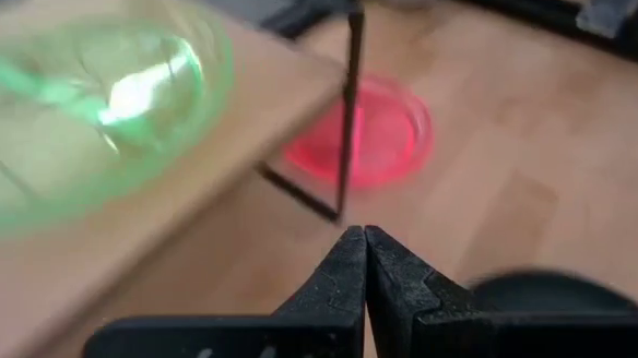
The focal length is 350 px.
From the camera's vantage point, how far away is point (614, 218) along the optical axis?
11.79 inches

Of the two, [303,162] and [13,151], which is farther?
[303,162]

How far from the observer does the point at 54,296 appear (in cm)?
11.0

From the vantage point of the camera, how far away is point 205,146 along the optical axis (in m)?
0.148

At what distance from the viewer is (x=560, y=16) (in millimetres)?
481

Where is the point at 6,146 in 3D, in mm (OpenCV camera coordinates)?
(-126, -13, 146)

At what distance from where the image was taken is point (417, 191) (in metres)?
0.317

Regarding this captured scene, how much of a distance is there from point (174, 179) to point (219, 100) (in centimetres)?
4.6

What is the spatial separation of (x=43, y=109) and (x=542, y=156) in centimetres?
39.1

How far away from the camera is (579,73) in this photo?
0.431m

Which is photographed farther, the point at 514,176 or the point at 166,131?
the point at 514,176

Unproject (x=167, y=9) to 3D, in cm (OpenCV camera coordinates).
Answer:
(-9.0, -10.1, 21.5)

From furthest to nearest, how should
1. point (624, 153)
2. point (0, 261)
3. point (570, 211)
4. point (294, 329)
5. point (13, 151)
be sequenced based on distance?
point (624, 153), point (570, 211), point (13, 151), point (0, 261), point (294, 329)

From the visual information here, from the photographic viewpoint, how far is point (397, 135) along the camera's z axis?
1.180ft

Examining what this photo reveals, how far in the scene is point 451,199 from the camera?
1.023ft

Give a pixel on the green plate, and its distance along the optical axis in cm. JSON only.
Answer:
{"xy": [84, 116], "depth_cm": 15.8}

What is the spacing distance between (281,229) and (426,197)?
0.131 meters

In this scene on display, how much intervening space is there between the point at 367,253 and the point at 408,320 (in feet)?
0.083
